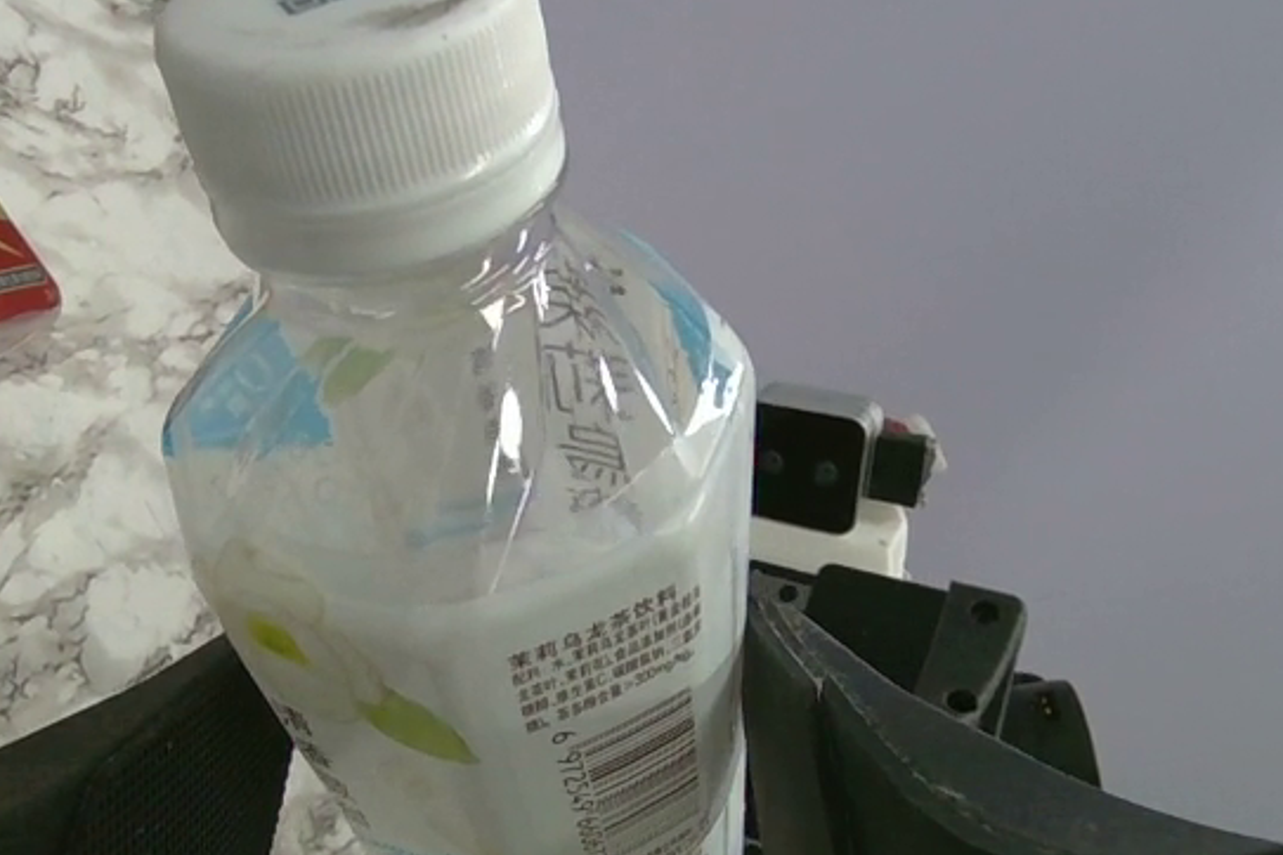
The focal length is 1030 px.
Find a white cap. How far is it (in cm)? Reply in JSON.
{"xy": [355, 64], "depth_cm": 7.4}
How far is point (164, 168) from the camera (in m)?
0.602
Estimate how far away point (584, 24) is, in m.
0.797
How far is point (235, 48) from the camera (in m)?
0.074
